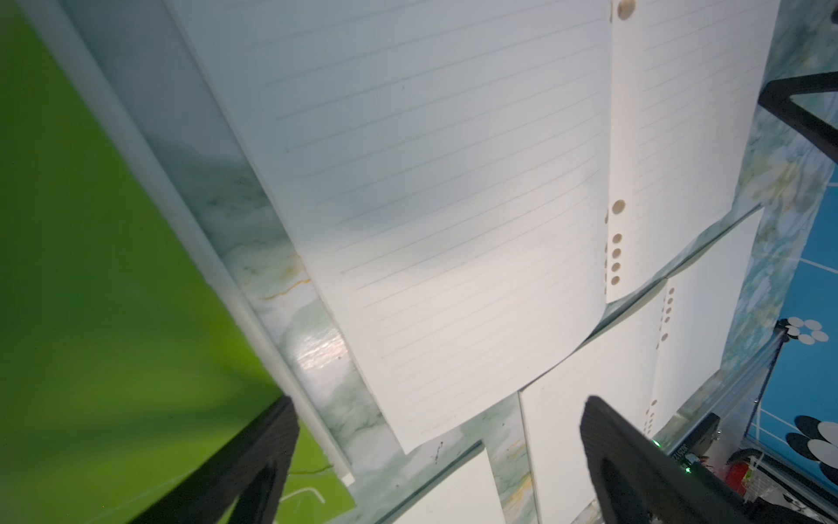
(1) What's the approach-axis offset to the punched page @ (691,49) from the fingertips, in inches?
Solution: It's 5 inches.
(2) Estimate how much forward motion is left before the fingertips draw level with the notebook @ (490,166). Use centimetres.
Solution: 6 centimetres along the approach axis.
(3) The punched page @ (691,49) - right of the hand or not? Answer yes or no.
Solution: yes
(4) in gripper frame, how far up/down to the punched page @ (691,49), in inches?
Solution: It's 4 inches up.
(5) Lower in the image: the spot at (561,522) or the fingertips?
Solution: The spot at (561,522) is lower in the image.
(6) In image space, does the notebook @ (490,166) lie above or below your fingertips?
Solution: The notebook @ (490,166) appears above the fingertips in the camera image.
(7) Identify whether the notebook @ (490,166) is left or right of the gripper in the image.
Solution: Hmm, right.
